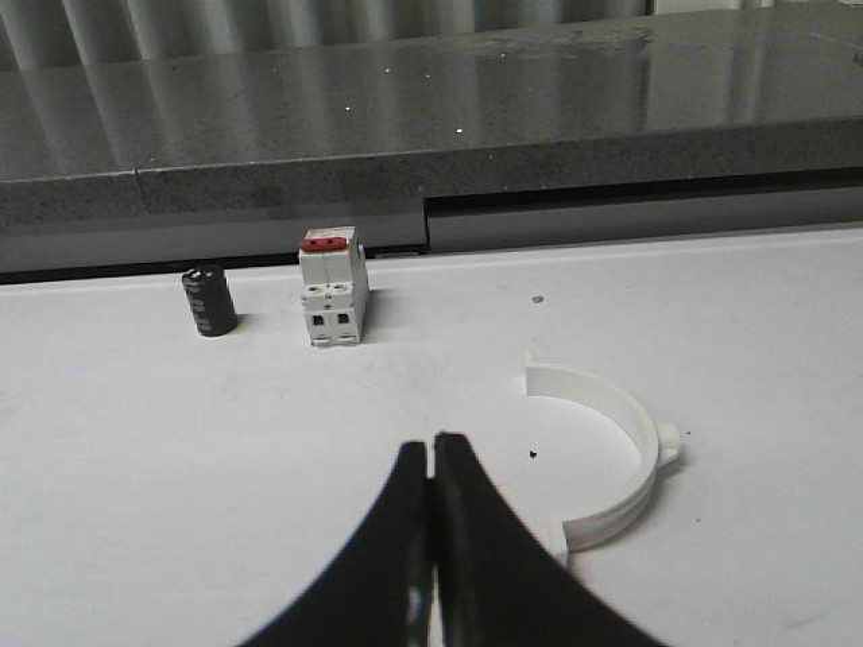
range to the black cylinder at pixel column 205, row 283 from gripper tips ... 40cm
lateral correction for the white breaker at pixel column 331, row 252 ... 7cm to the left
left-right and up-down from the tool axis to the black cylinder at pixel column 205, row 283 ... 16cm to the left / 8cm down
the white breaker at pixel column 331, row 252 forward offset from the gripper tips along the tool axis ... 34cm
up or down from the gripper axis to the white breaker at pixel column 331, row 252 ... down
